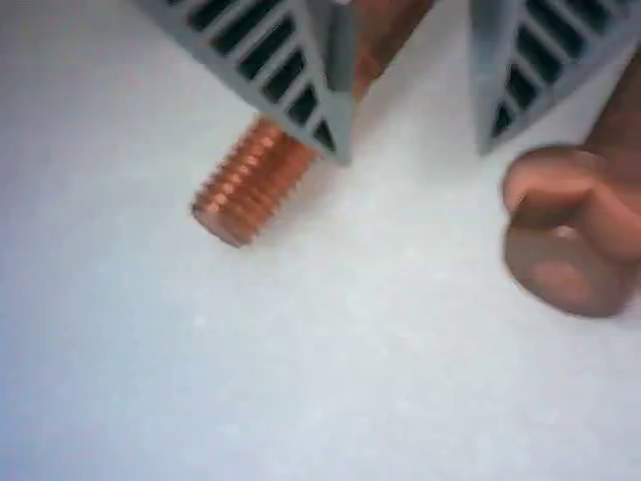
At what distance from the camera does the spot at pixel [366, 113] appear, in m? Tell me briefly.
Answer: The spot at pixel [366, 113] appears at a camera distance of 0.137 m.
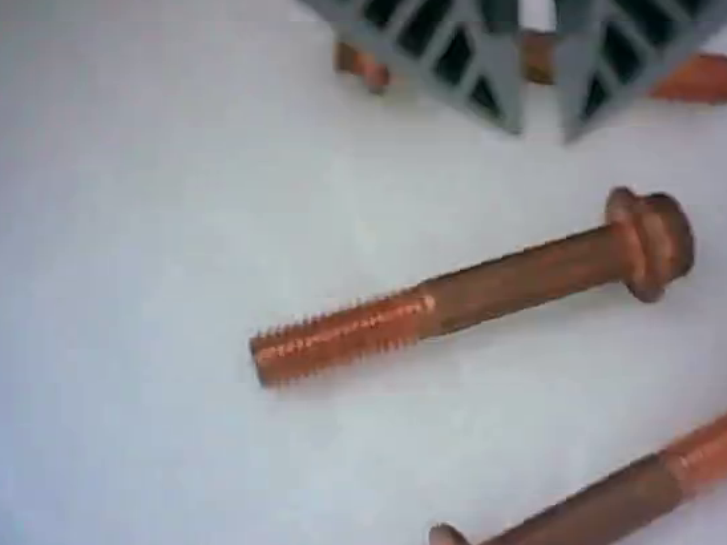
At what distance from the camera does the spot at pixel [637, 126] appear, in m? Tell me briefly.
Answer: The spot at pixel [637, 126] appears at a camera distance of 0.195 m.
